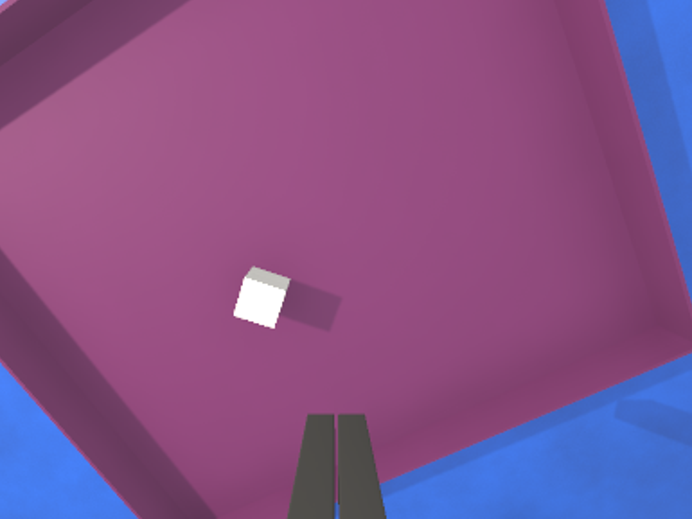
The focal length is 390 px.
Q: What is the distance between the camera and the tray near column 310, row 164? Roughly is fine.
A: About 20cm
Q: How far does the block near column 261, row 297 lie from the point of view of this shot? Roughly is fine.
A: About 19cm
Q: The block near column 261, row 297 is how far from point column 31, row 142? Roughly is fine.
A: About 14cm
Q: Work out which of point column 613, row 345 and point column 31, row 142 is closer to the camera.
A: Point column 31, row 142
